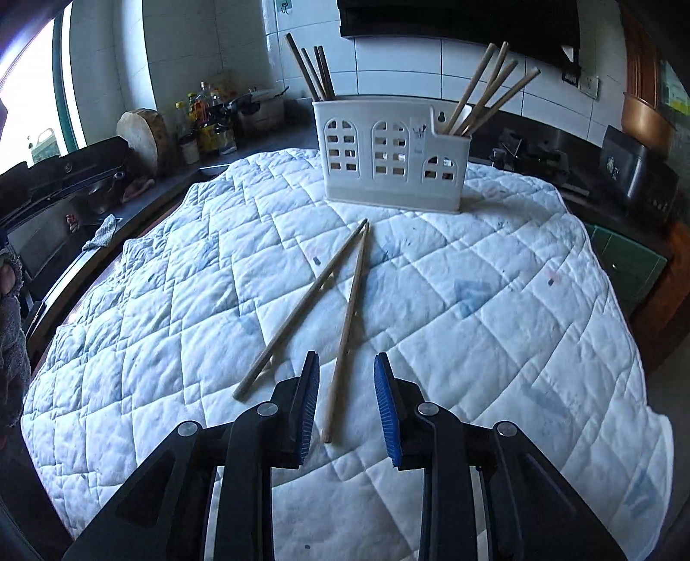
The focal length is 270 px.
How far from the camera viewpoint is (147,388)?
17.2cm

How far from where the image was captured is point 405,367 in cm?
18.0

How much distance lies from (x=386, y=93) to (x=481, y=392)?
1.074 m

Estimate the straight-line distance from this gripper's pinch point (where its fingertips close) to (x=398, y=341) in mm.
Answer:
79

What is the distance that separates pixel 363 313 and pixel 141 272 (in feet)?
1.016

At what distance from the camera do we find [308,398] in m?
0.092

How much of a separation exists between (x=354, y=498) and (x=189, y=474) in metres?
0.110

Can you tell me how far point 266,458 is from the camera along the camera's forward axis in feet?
0.200

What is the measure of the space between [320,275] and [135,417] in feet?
0.705

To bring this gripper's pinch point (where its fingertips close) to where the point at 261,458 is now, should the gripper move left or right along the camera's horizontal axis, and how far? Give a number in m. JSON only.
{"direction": "left", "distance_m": 0.023}

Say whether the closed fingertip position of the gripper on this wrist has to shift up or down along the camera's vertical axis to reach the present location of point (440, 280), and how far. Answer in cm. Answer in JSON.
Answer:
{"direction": "up", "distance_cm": 4.9}

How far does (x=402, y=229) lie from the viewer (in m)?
0.297

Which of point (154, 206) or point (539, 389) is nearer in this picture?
point (539, 389)

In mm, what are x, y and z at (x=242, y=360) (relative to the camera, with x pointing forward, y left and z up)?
(191, 79, -52)

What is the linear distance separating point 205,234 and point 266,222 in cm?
9.3

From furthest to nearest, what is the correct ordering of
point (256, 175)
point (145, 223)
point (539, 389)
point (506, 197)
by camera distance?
point (145, 223)
point (256, 175)
point (506, 197)
point (539, 389)

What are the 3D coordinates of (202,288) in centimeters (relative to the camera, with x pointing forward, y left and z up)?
(25.2, 14.8, 0.6)

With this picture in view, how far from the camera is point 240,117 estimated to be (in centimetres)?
77.5

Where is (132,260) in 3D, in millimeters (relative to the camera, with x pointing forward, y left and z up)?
(308, 322, 51)

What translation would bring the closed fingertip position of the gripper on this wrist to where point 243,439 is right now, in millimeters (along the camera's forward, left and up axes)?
(-66, 30, -5)

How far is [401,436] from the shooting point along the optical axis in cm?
7.1

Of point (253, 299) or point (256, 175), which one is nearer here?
point (253, 299)

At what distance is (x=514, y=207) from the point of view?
33.0 centimetres

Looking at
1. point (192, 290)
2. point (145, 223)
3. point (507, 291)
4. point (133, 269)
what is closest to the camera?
point (507, 291)

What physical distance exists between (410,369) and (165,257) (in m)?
0.340

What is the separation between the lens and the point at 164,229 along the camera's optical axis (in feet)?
1.219

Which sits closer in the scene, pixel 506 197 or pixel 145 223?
pixel 506 197
